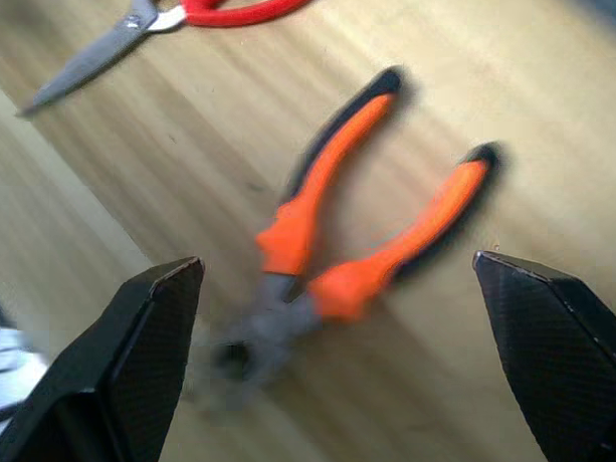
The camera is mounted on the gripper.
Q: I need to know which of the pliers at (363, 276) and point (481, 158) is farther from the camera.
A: Point (481, 158) is the farther one.
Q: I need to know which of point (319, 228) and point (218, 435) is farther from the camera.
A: Point (319, 228) is the farther one.
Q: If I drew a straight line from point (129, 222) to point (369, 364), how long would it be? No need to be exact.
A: 4 in
